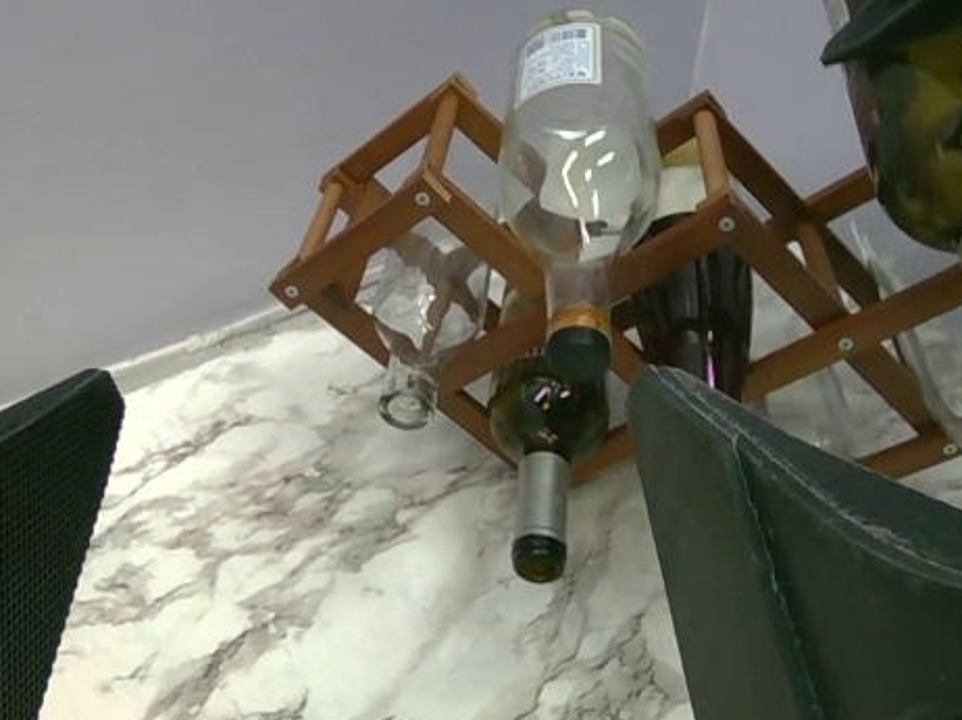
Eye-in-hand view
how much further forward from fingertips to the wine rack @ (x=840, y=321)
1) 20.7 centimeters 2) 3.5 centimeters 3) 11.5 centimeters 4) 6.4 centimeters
1) 20.7 centimeters
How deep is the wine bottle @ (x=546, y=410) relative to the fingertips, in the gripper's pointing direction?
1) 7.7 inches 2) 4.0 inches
1) 7.7 inches
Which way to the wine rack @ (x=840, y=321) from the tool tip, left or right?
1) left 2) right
2) right
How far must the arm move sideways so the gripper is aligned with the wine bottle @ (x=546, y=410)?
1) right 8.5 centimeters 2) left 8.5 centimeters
1) right 8.5 centimeters
